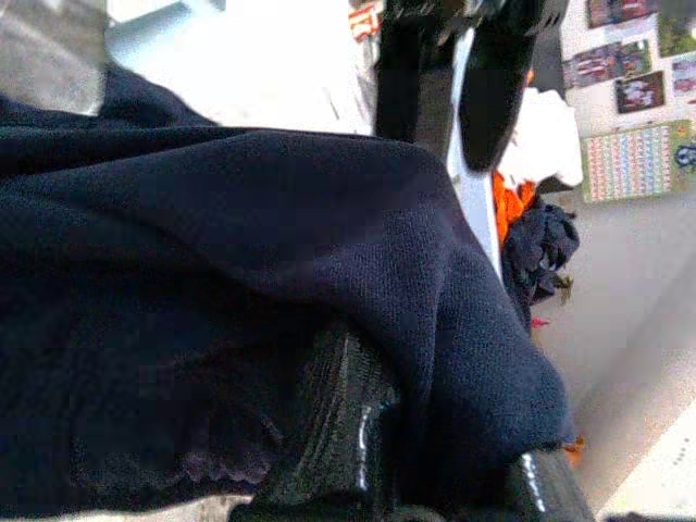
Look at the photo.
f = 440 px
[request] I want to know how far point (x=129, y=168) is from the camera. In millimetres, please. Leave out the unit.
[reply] 95
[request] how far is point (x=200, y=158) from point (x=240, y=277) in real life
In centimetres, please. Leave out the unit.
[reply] 2.7
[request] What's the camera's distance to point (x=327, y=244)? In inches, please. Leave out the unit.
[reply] 3.3
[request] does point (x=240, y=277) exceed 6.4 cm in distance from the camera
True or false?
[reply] true
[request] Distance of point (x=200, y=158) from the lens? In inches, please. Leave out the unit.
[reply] 3.6
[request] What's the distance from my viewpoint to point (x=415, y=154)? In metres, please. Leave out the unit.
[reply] 0.089
